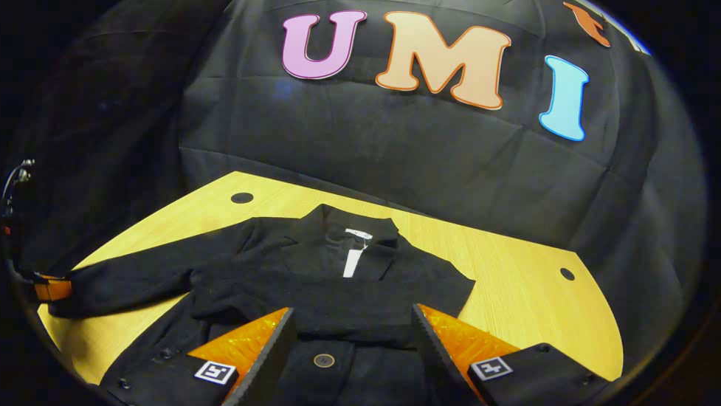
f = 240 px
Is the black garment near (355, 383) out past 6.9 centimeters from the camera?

Yes

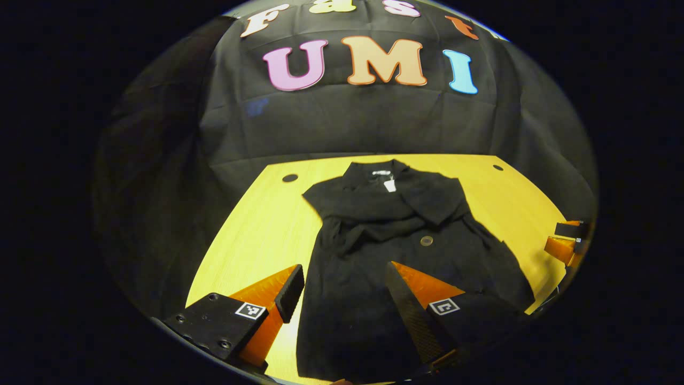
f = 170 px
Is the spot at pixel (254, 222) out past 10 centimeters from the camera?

Yes

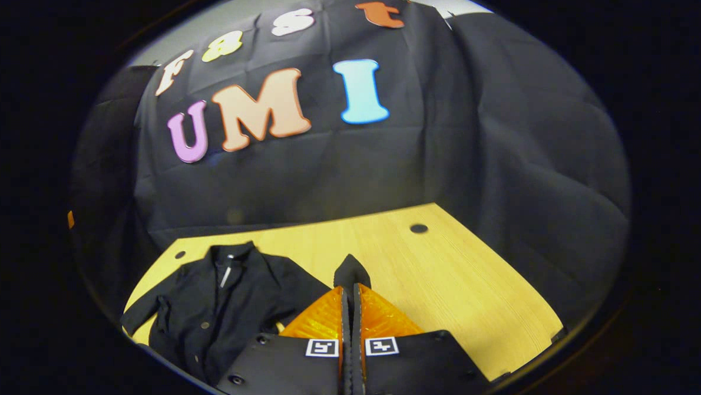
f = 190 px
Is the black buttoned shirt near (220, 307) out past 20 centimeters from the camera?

Yes

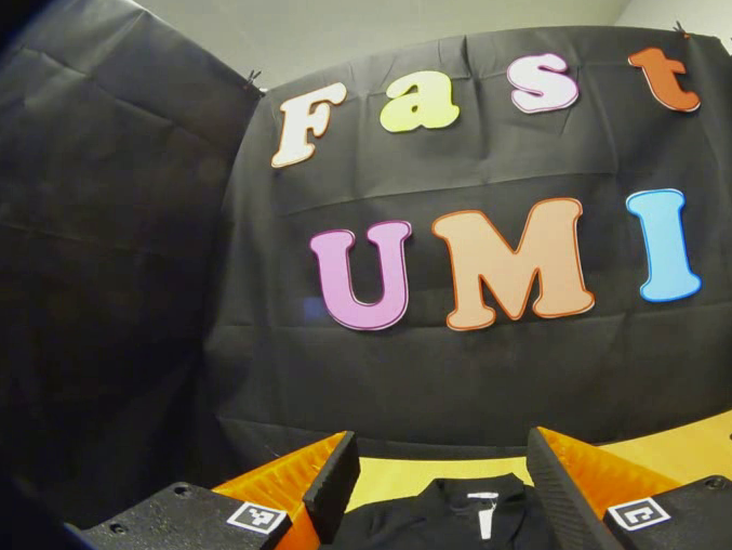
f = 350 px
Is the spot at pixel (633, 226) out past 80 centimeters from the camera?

No

